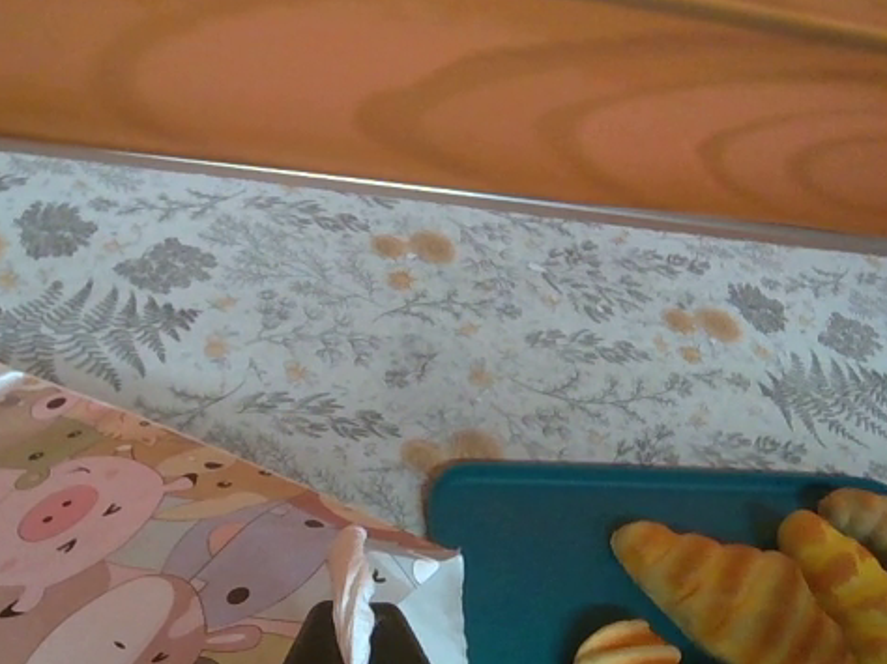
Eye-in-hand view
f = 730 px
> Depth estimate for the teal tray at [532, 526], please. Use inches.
18.4 inches
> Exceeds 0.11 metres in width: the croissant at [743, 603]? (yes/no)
no
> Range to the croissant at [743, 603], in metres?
0.411 metres
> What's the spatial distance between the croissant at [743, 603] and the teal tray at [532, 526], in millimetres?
125 millimetres
